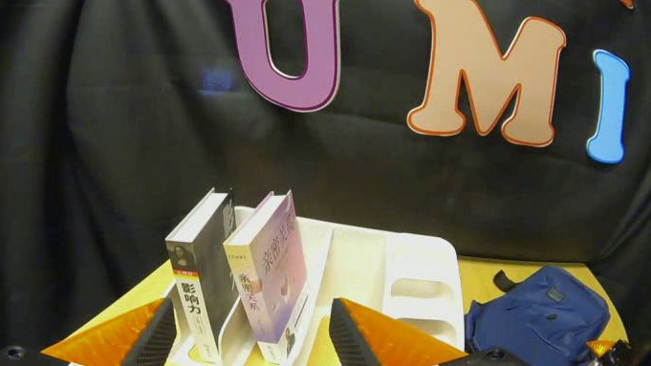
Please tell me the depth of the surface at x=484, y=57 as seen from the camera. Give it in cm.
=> approximately 45 centimetres
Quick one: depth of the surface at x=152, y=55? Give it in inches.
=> approximately 20 inches
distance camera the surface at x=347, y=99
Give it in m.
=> approximately 0.53 metres
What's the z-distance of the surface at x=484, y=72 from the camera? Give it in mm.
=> approximately 465 millimetres
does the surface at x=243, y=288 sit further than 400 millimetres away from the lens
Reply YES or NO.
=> NO
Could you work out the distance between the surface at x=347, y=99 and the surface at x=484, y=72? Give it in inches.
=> approximately 10 inches
